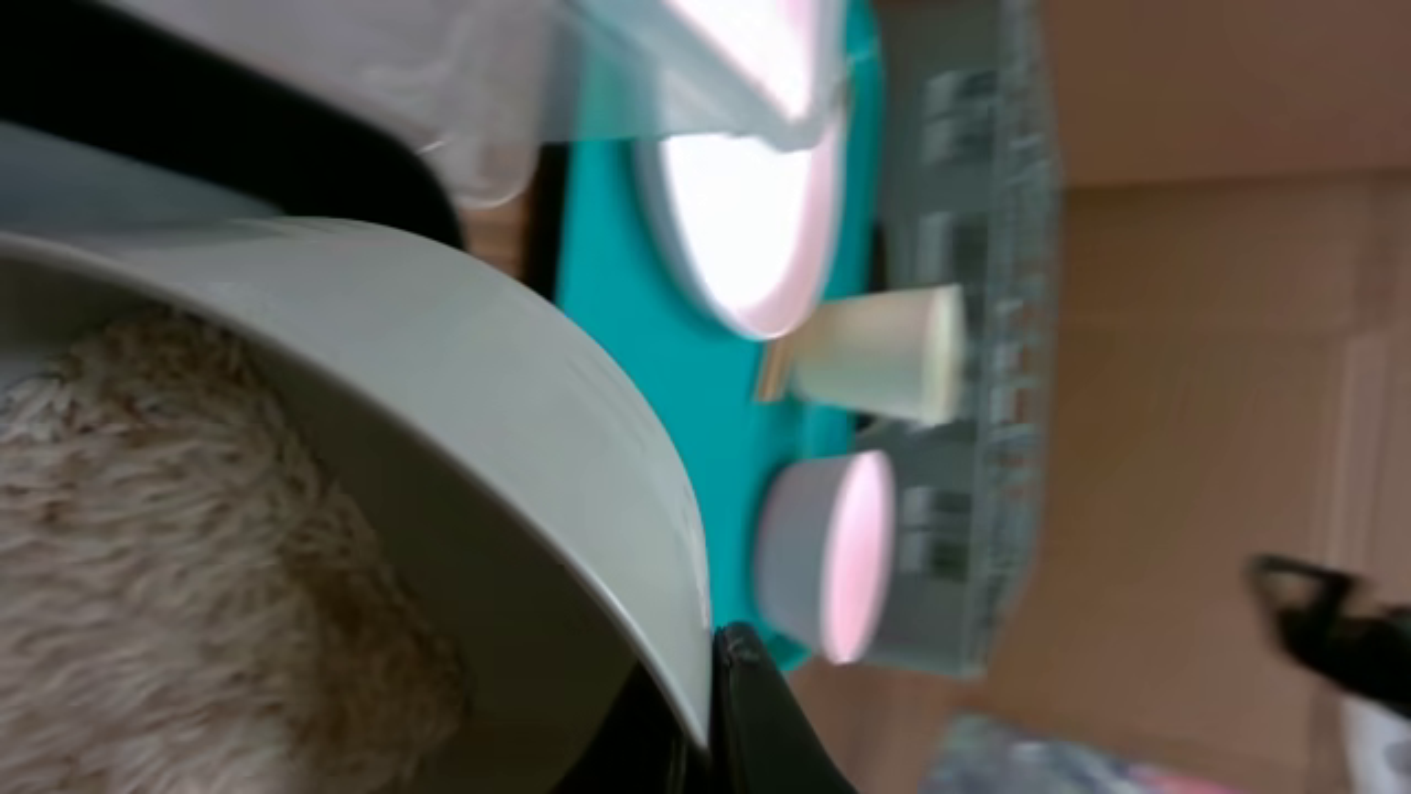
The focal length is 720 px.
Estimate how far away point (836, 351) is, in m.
0.397
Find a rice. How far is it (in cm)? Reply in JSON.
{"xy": [228, 662], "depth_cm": 10.6}
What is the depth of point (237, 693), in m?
0.107
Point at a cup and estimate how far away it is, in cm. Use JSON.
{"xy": [825, 519], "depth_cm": 36.9}
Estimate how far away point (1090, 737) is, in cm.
98.4
